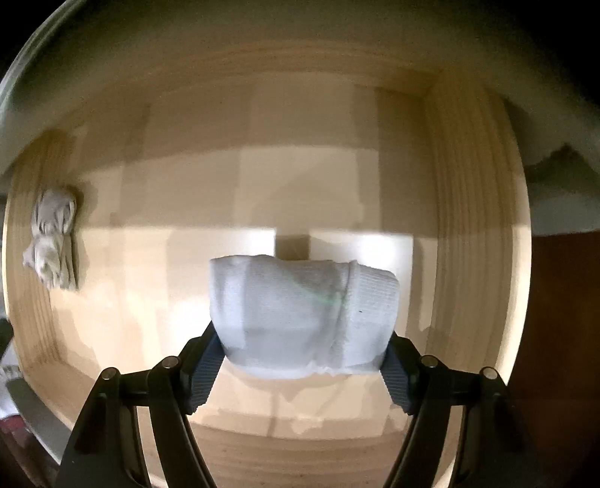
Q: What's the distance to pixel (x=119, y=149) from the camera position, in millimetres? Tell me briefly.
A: The image puts pixel (x=119, y=149) at a depth of 151 mm.
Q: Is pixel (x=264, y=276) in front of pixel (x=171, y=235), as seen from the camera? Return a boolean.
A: True
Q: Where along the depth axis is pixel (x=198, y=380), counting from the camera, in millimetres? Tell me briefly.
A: The z-distance from the camera to pixel (x=198, y=380) is 60 mm.
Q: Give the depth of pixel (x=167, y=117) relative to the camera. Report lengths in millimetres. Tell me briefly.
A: Pixel (x=167, y=117) is at a depth of 149 mm.
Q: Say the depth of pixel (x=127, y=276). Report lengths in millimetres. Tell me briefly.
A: Pixel (x=127, y=276) appears at a camera distance of 148 mm.
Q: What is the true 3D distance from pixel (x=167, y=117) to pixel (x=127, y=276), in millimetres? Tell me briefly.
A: Between pixel (x=167, y=117) and pixel (x=127, y=276), the distance is 139 mm.
